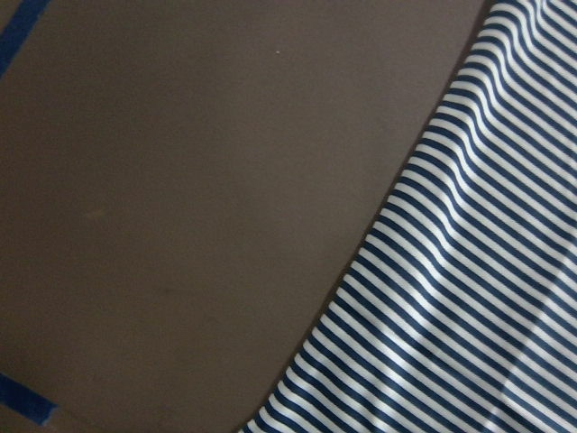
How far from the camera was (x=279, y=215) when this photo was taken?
17.4 centimetres

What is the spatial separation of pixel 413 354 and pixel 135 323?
0.114m

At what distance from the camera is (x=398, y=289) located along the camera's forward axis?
171mm

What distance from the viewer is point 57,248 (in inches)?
6.68

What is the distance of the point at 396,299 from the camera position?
171 millimetres

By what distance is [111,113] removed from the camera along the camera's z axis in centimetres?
17.4

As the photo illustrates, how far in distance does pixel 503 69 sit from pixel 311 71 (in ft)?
0.269

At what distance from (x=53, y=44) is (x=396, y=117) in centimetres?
14.7

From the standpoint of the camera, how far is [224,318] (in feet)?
0.560

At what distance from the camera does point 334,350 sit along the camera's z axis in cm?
17.0

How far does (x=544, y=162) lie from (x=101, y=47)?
7.64 inches

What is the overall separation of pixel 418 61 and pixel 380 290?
0.099 meters

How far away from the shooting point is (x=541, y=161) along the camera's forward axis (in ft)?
0.589

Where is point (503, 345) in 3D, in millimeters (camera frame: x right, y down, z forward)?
(89, 53, 173)

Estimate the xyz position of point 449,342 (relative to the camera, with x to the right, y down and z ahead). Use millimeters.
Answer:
(66, 51, 173)

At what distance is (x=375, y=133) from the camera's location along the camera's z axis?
178 mm

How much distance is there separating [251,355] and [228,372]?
0.45 inches

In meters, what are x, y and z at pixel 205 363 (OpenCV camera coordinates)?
(-0.034, 0.058, 0.169)
